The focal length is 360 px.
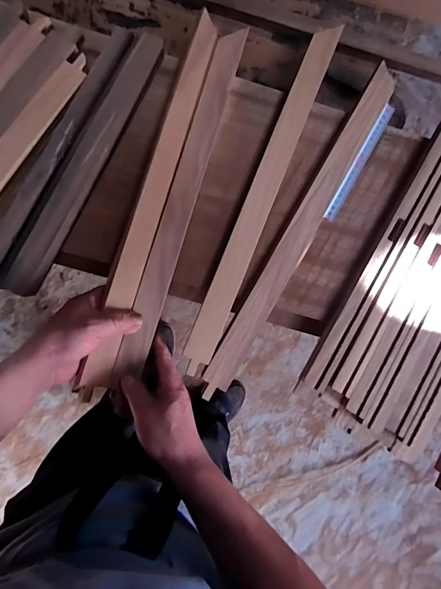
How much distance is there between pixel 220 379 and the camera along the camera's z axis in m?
0.451

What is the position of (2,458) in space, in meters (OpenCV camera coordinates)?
(-0.687, 0.505, 1.231)

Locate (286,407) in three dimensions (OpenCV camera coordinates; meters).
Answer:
(0.238, 0.388, 1.308)

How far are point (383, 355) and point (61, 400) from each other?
109.4 centimetres

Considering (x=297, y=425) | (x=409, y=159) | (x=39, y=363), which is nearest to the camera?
(x=39, y=363)

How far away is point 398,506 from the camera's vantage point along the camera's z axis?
52.53 inches

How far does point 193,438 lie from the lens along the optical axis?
0.415 m

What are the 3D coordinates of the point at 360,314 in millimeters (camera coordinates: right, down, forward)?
(180, 22, 454)

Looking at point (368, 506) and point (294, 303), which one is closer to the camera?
point (294, 303)

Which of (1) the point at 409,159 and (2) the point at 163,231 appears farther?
(1) the point at 409,159

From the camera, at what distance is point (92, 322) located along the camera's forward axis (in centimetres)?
40.2

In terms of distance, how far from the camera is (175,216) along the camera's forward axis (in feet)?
1.453

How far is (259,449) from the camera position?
4.307 feet

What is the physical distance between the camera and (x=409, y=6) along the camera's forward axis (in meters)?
0.541

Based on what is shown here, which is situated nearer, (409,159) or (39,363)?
(39,363)

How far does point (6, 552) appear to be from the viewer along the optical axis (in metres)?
0.382

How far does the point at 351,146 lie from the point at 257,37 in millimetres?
275

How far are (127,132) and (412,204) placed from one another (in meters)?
0.395

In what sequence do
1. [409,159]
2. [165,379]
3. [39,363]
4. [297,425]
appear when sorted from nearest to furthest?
[39,363], [165,379], [409,159], [297,425]

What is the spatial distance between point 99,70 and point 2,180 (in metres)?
0.182

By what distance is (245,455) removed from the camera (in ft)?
4.275

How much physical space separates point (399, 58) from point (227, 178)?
38.5cm

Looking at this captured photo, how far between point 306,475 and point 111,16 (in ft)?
4.652
